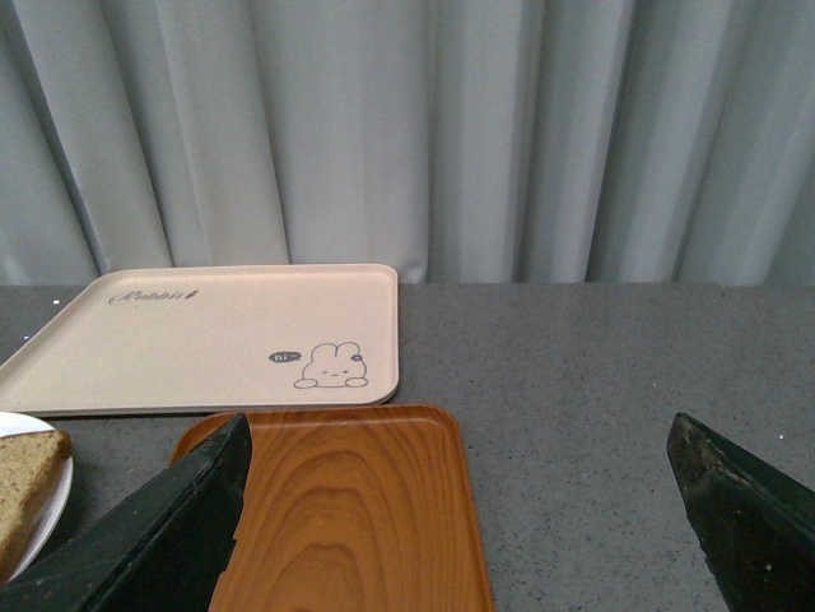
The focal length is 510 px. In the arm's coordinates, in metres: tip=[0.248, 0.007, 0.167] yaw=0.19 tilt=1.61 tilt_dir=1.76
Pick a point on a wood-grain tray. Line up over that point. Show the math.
Wood-grain tray: pixel (358, 519)
Spot straight below the gripper: below the picture
Gap right in the picture ~ -0.049 m
Gap up in the picture ~ 0.162 m
Picture right, in the arm's axes = (cos(yaw), sin(yaw)) = (cos(0.19), sin(0.19)) = (0.982, 0.189)
Picture up, in the arm's axes = (-sin(yaw), cos(yaw)) = (-0.189, 0.982)
Move = gap right * picture right + gap up * picture up = -0.049 * (0.982, 0.189) + 0.162 * (-0.189, 0.982) = (-0.079, 0.150) m
Goal = tip + move = (0.248, 0.007) + (-0.079, 0.150) = (0.169, 0.157) m
Length of the move = sqrt((-0.079)**2 + 0.150**2) = 0.170 m
Lined up to begin with (within 0.02 m)? 0.170 >= 0.02, so no
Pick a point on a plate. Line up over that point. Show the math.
Plate: pixel (13, 423)
Spot straight below the gripper: below the picture
Gap right in the picture ~ -0.326 m
Gap up in the picture ~ 0.228 m
Picture right, in the arm's axes = (cos(yaw), sin(yaw)) = (cos(0.19), sin(0.19)) = (0.982, 0.189)
Picture up, in the arm's axes = (-sin(yaw), cos(yaw)) = (-0.189, 0.982)
Move = gap right * picture right + gap up * picture up = -0.326 * (0.982, 0.189) + 0.228 * (-0.189, 0.982) = (-0.363, 0.162) m
Goal = tip + move = (0.248, 0.007) + (-0.363, 0.162) = (-0.115, 0.169) m
Length of the move = sqrt((-0.363)**2 + 0.162**2) = 0.398 m
Lined up to begin with (within 0.02 m)? 0.398 >= 0.02, so no
